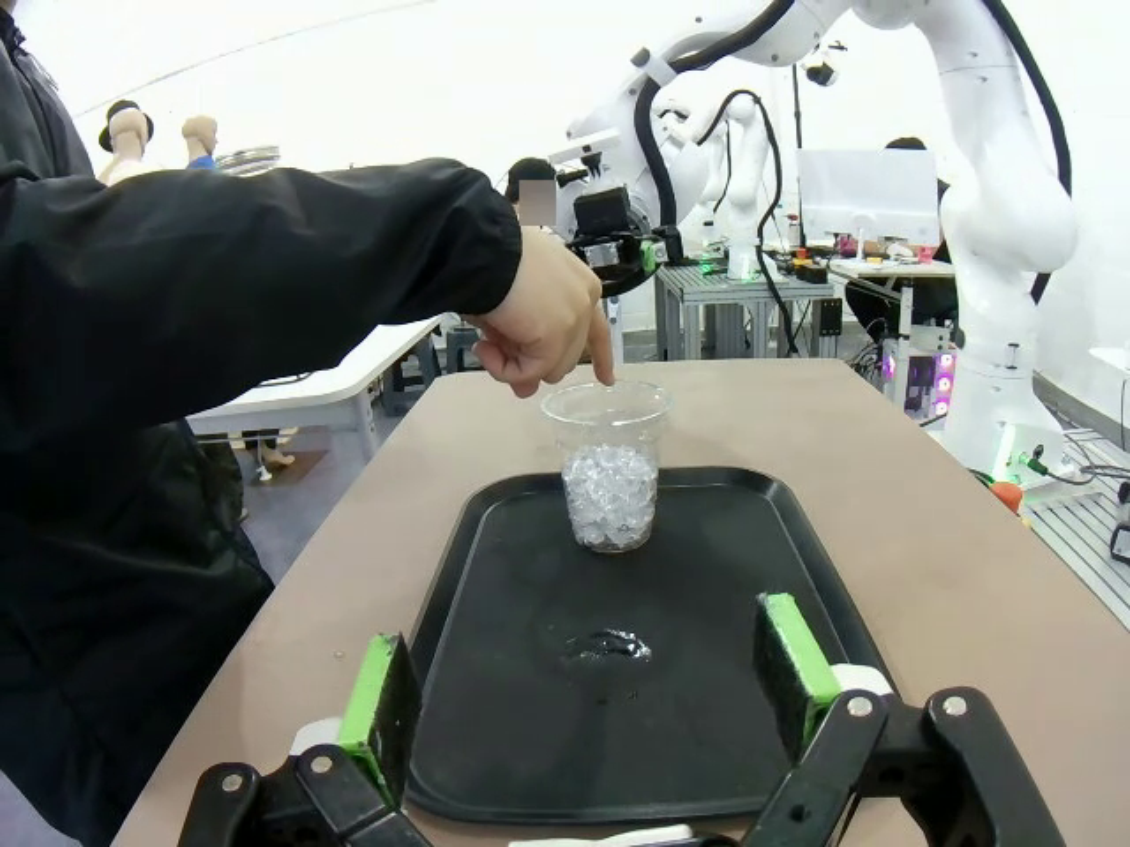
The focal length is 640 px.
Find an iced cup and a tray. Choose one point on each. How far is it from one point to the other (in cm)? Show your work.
Iced cup: pixel (610, 427), depth ~ 40.4 cm
Tray: pixel (594, 696), depth ~ 32.6 cm
Offset in the image plane ~ 14.6 cm
Depth offset = 40.4 - 32.6 = 7.8 cm
Distance = sqrt(offset in the image plane**2 + depth offset**2) = sqrt(14.6**2 + 7.8**2) = 16.6 cm
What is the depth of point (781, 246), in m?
2.81
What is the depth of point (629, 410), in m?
0.47
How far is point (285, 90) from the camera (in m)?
3.62
